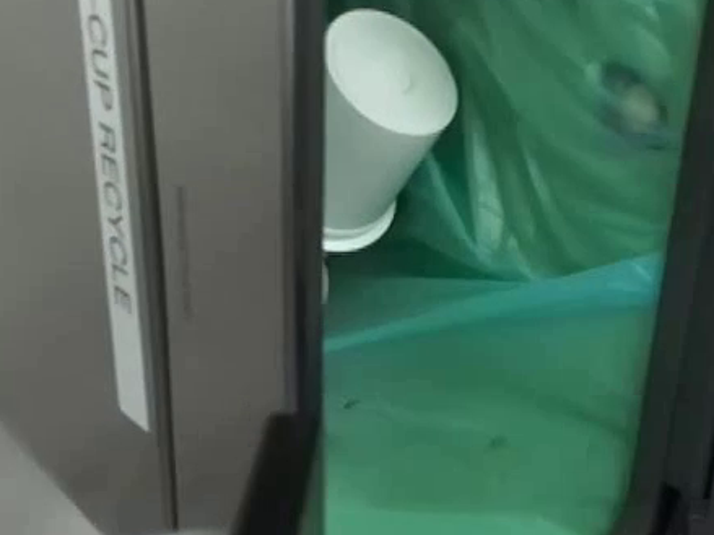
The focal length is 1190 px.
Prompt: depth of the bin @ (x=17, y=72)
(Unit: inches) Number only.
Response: 9.9

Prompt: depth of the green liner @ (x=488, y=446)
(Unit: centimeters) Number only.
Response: 30.9

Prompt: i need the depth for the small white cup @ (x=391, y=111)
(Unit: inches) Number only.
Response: 11.4

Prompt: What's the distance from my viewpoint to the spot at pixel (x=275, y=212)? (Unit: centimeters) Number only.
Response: 18.2

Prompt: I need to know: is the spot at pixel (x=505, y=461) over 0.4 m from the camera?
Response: no

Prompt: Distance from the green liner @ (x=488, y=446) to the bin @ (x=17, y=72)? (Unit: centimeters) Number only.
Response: 14.7

